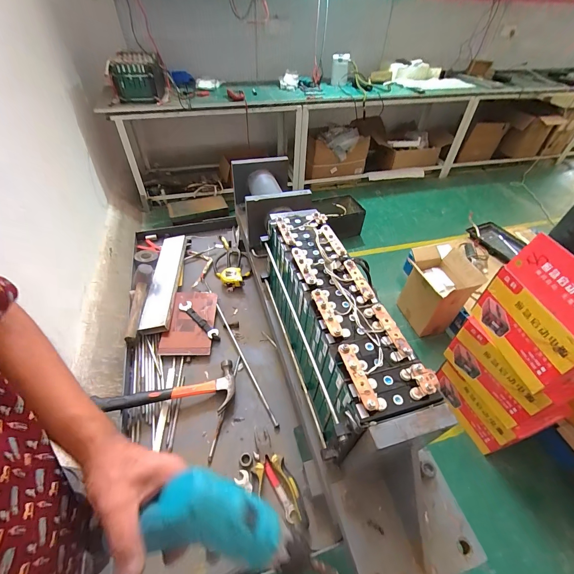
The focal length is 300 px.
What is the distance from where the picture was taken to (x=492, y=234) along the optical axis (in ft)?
6.917

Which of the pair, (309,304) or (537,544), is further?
(537,544)

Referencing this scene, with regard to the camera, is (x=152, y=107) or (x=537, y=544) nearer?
(x=537, y=544)

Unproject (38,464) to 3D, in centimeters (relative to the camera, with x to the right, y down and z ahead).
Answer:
(-23.9, 17.1, 28.8)

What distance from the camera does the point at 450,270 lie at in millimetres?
1601

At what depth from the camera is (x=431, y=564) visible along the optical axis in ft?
1.480

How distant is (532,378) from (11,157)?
1912 mm

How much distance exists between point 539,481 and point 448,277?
960 mm

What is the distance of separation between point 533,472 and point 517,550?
34.4 centimetres

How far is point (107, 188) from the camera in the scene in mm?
2221

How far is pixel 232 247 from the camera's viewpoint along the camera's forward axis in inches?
41.72

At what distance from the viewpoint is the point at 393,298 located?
1.862m

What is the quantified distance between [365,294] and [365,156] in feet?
8.057

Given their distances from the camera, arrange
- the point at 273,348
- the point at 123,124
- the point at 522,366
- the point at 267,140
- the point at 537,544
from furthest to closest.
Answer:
the point at 267,140 → the point at 123,124 → the point at 537,544 → the point at 522,366 → the point at 273,348

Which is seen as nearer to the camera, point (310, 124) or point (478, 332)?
point (478, 332)

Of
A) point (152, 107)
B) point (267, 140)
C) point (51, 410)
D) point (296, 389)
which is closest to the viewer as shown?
point (51, 410)

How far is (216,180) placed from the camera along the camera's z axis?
2.528m

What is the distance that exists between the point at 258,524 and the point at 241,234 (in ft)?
3.018

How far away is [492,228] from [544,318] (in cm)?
148.4

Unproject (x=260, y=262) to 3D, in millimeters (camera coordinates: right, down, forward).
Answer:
(-84, -77, 947)

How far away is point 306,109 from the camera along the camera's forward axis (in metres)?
2.217

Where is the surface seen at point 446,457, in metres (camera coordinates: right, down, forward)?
(0.687, 0.734, 1.290)

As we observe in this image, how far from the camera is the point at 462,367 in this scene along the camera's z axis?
1248 millimetres
